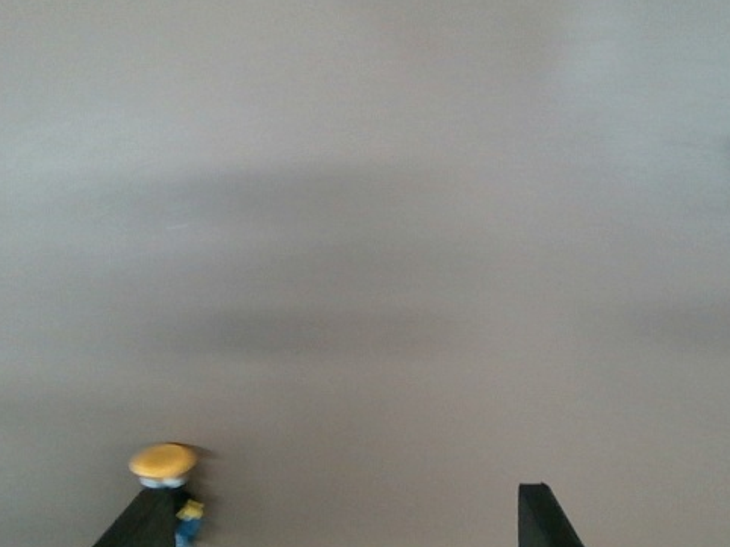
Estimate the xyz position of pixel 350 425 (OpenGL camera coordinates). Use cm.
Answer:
(-1.0, -11.1, -43.1)

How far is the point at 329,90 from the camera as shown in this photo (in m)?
0.385

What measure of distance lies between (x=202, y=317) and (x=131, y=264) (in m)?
0.064

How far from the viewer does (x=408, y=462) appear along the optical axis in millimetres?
428

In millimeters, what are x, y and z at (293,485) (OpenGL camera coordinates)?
(-55, -163, -450)

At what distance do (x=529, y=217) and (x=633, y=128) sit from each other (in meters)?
0.082

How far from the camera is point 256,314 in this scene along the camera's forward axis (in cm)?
42.7

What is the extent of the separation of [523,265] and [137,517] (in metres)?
0.302

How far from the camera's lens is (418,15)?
1.199 feet

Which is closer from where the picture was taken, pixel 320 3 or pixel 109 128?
pixel 320 3

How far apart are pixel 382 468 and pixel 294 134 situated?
0.816 ft

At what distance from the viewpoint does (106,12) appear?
15.69 inches

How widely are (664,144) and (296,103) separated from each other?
0.234 meters

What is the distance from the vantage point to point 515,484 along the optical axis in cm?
41.5

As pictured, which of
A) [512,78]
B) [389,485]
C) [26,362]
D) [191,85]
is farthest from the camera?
[26,362]

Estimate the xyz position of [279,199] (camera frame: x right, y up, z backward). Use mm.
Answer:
(-59, 51, -406)

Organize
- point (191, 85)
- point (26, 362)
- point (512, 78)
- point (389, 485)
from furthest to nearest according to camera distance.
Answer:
1. point (26, 362)
2. point (389, 485)
3. point (191, 85)
4. point (512, 78)

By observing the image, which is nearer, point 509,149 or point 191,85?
point 509,149

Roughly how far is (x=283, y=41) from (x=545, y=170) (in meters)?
0.189

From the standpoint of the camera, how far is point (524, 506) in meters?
0.138

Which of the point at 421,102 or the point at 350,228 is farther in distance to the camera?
the point at 350,228

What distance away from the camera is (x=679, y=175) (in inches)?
13.89

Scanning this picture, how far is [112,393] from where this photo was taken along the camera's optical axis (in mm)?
458
